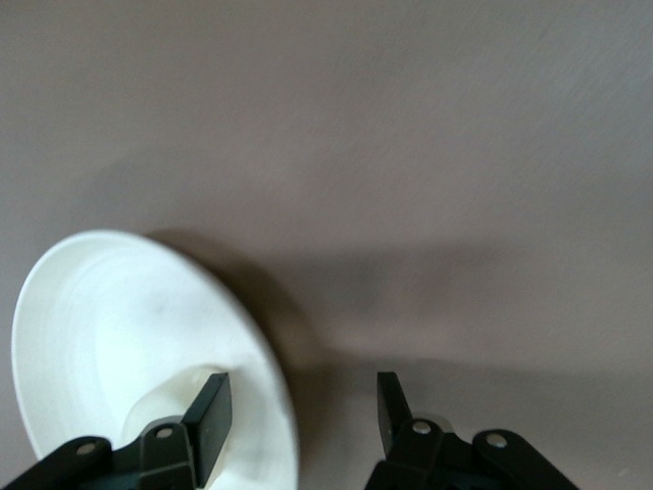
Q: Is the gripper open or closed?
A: Open
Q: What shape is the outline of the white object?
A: Round, roughly oval in view
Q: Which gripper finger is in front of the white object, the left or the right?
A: The left finger
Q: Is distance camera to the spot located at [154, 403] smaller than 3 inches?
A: No.
